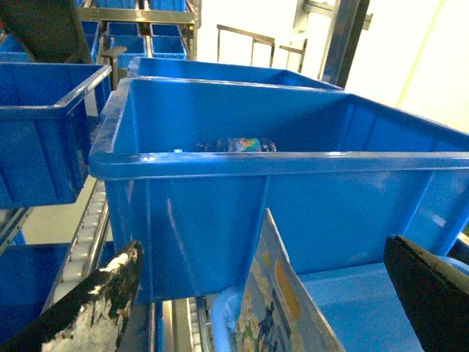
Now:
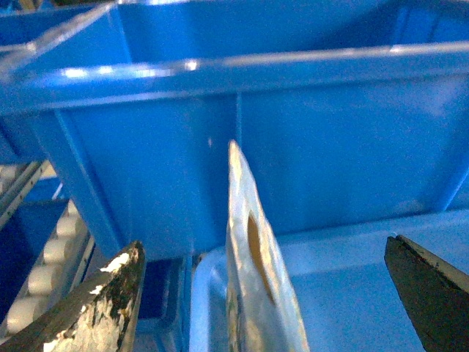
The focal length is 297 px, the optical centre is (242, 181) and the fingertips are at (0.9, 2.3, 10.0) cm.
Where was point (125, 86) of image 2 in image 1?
[197, 167]
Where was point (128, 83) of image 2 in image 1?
[200, 166]
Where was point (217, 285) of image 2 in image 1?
[229, 319]
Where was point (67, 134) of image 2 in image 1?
[147, 197]
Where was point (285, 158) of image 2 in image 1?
[292, 222]
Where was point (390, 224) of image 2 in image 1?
[353, 270]
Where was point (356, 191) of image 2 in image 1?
[334, 245]
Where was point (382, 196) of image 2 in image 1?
[349, 249]
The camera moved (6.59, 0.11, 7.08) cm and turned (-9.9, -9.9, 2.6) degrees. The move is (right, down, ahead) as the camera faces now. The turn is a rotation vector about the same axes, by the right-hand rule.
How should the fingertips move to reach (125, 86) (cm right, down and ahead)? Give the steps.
Same point in image 1: (197, 167)
Lens distortion: small
Corrected for the turn = (197, 167) rotated by (9.9, 9.9, -2.6) degrees = (247, 116)
Parallax in x = 247 − 125 = 122 px
Pixels from centre = 247 − 242 = 5 px
Depth = (focal length × move right − pixels from centre × move ahead) / parallax = (297 × 6.59 − 5 × 7.08) / 122 = (1957.23 − 35.4) / 122 = 1921.83 / 122 = 15.8 cm
Right of the camera = (x − centre x) × depth / focal length = (125 − 242) × 15.8 / 297 = -6.2 cm
Down from the camera = (y − centre y) × depth / focal length = (86 − 181) × 15.8 / 297 = -5.1 cm
From the fingertips = (right, down, depth) − fingertips = (-6.2, -5.1, 15.8) − (0.9, 2.3, 10.0) = (-7.1, -7.4, 5.8) cm
Is that point where the fingertips would close? no
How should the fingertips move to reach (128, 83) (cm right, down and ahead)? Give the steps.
Same point in image 1: (200, 166)
Lens distortion: small
Corrected for the turn = (200, 166) rotated by (9.9, 9.9, -2.6) degrees = (250, 115)
Parallax in x = 250 − 128 = 122 px
Pixels from centre = 250 − 242 = 8 px
Depth = (focal length × move right − pixels from centre × move ahead) / parallax = (297 × 6.59 − 8 × 7.08) / 122 = (1957.23 − 56.64) / 122 = 1900.59 / 122 = 15.6 cm
Right of the camera = (x − centre x) × depth / focal length = (128 − 242) × 15.6 / 297 = -6.0 cm
Down from the camera = (y − centre y) × depth / focal length = (83 − 181) × 15.6 / 297 = -5.1 cm
From the fingertips = (right, down, depth) − fingertips = (-6.0, -5.1, 15.6) − (0.9, 2.3, 10.0) = (-6.9, -7.4, 5.6) cm
Is that point where the fingertips would close? no
